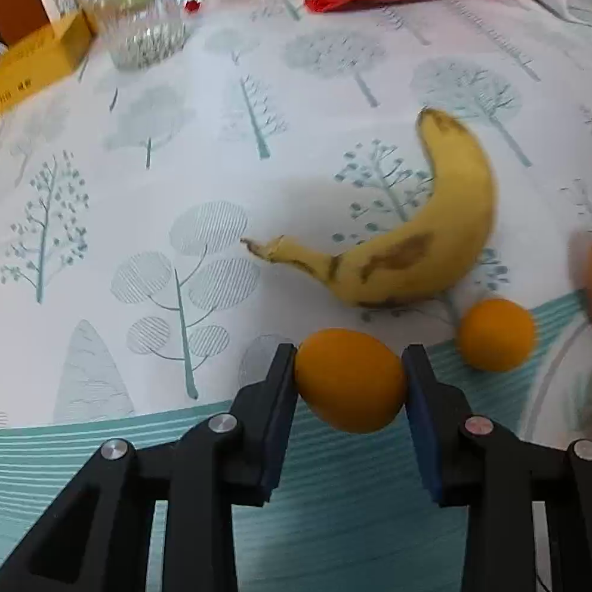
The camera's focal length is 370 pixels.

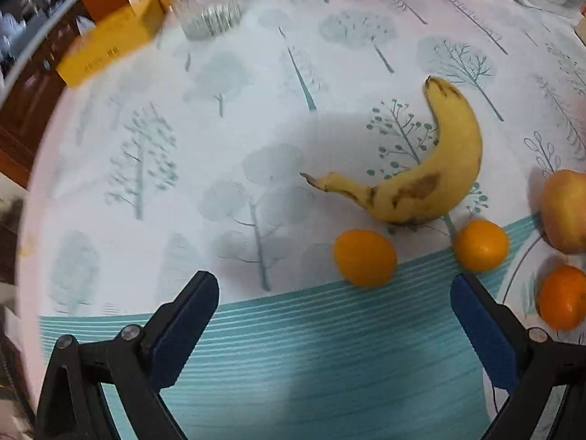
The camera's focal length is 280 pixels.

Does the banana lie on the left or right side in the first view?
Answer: right
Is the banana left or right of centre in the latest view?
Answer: right
